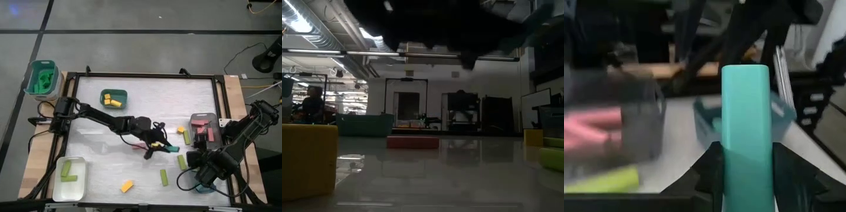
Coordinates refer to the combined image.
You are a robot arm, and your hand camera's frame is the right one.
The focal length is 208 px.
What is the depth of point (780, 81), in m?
0.452
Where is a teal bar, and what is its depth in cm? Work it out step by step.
Position in the image: (748, 137)
Endpoints: (722, 145), (772, 143)
Size in the image = √((772 − 722)² + (145 − 143)²) = 50 px
Physical size ≈ 2.3 cm
Distance from the camera = focal length × physical size / size in the image = 208 × 2.3 / 50 = 9.6 cm
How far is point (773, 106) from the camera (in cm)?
39.0
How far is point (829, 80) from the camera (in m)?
0.573
